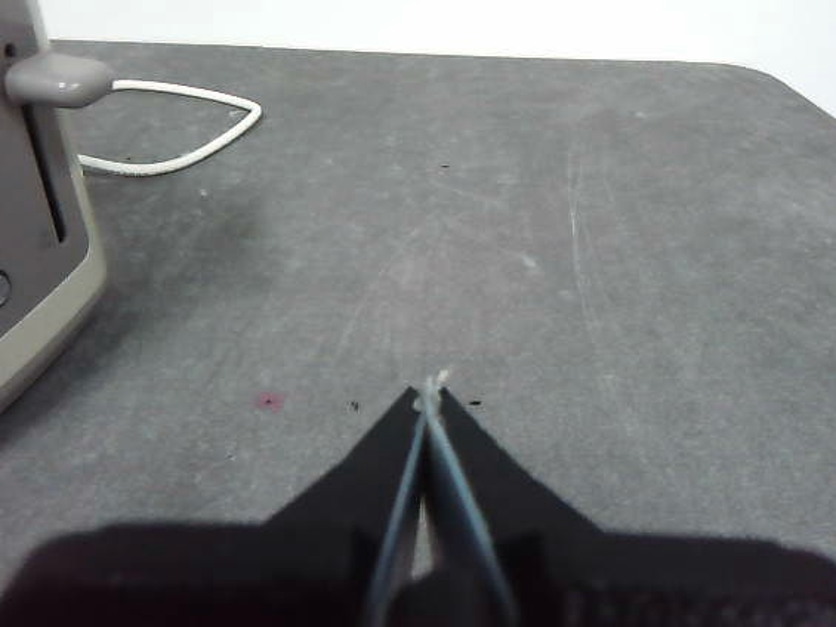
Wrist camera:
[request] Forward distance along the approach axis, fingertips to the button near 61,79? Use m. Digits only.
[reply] 0.127
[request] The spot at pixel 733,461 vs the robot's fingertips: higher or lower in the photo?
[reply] lower
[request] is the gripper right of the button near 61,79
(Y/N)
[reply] Y
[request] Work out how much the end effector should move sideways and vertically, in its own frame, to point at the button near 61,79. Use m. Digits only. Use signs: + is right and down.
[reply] (-0.131, -0.050)
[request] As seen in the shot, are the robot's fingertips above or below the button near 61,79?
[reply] below
